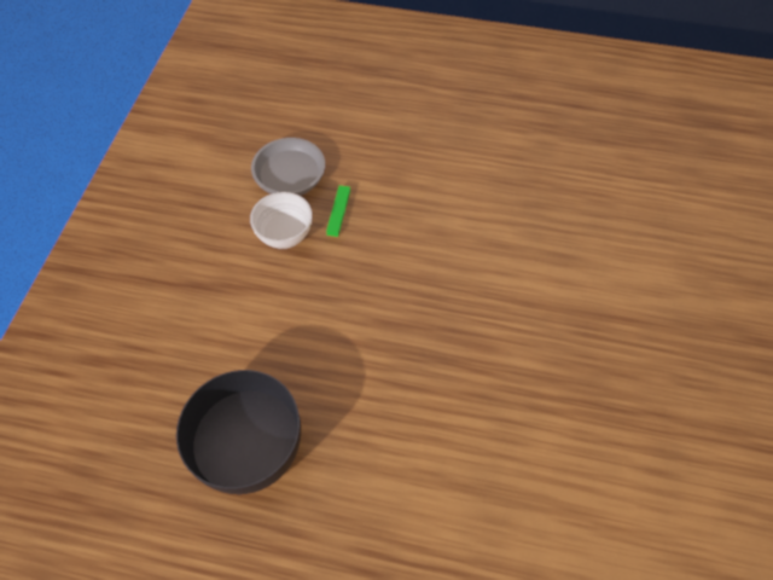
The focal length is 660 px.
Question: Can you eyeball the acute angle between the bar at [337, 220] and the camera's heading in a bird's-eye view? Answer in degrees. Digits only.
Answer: 11

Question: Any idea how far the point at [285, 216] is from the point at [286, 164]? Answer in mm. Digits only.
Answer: 75

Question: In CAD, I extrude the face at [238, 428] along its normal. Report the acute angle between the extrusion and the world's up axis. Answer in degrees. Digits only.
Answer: 0

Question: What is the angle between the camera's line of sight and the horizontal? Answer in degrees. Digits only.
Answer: 60

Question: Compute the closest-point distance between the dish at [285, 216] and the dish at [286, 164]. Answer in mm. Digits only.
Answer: 11

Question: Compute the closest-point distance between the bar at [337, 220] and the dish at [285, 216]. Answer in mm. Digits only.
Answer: 18

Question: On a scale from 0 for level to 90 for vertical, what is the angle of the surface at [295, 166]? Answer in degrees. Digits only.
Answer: 0

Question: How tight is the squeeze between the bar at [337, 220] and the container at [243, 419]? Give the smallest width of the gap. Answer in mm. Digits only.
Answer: 186

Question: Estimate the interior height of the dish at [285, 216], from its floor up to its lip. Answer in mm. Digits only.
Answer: 25

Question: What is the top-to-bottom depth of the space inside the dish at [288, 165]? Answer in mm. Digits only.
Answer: 12

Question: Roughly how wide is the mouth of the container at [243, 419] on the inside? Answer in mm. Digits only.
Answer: 102

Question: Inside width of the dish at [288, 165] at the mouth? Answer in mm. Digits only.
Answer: 76

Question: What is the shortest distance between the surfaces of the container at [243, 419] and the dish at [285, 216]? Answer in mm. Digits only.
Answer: 150

